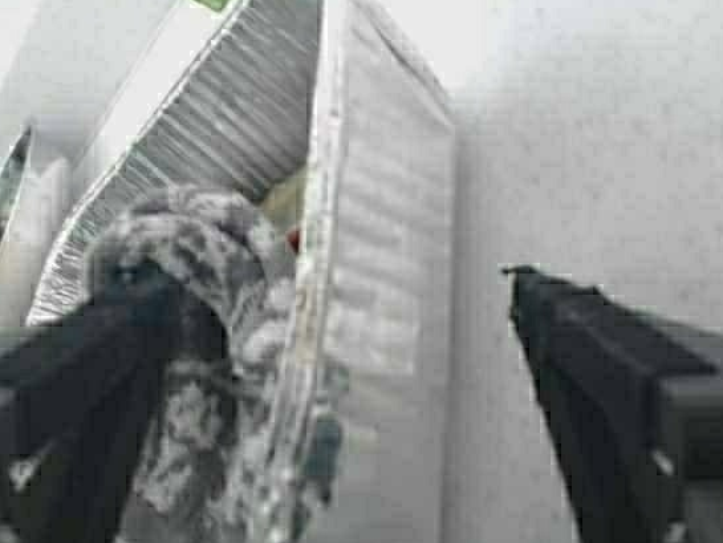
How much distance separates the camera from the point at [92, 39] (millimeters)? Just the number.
628
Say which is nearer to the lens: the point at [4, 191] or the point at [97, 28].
point at [97, 28]
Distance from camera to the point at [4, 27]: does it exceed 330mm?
yes
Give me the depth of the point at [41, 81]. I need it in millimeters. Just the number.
673
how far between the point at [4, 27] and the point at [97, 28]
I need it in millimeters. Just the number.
70
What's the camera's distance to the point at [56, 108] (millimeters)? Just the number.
702
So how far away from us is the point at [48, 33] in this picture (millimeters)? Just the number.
625
